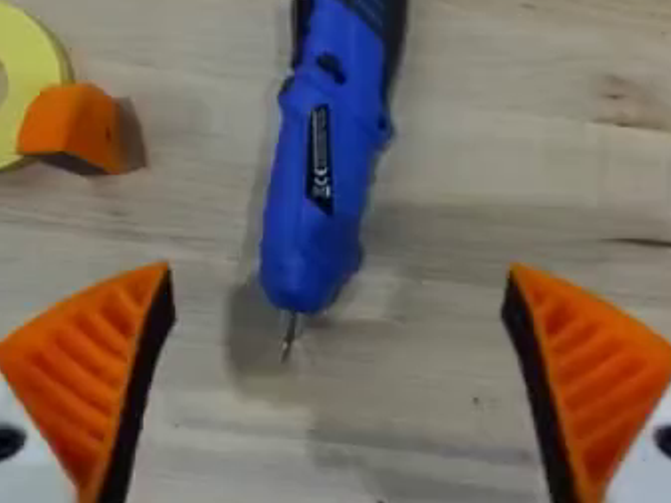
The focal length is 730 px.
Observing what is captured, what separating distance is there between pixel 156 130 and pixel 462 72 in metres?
0.16

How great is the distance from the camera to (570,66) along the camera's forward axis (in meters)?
0.38

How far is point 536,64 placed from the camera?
0.38 metres

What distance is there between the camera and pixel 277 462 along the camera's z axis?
14.81 inches

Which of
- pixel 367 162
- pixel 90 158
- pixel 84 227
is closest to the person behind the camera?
pixel 90 158

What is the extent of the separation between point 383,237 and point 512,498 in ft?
0.49

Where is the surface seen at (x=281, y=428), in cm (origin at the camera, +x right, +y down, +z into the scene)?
(-2.8, 9.1, 37.6)

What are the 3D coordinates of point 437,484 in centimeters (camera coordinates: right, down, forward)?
(5.2, 12.0, 37.9)

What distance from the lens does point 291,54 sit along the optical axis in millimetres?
349

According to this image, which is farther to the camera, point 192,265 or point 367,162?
point 192,265

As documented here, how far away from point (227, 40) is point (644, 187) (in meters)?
0.23

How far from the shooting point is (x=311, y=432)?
1.236 feet

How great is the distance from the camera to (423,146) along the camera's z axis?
0.38 m

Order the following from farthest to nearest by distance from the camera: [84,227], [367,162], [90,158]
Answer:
[84,227], [367,162], [90,158]

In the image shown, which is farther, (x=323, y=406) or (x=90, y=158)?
(x=323, y=406)

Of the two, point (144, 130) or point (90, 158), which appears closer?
point (90, 158)

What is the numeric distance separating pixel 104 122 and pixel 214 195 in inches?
2.59

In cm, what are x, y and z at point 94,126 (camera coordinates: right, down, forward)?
(-10.9, -5.7, 32.5)

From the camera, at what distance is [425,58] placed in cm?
37.9

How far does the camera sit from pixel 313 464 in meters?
0.38

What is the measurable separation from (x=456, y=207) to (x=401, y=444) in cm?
12.6

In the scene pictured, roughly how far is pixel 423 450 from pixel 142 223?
0.611ft

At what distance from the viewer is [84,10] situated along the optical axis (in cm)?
37.3
